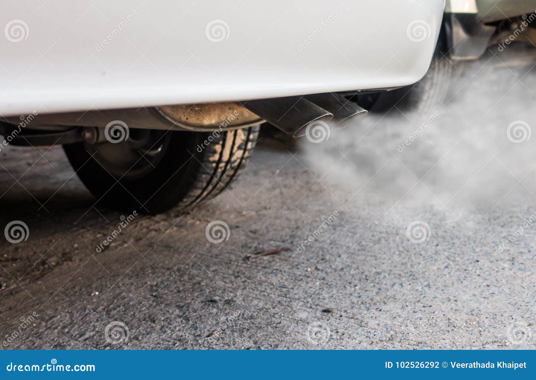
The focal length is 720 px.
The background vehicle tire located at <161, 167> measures 18 cm across.
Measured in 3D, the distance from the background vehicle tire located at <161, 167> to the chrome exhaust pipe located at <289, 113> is 58 cm.
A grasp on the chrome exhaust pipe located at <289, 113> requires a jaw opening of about 6 cm.
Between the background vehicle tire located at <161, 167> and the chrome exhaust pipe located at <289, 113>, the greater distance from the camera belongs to the background vehicle tire.
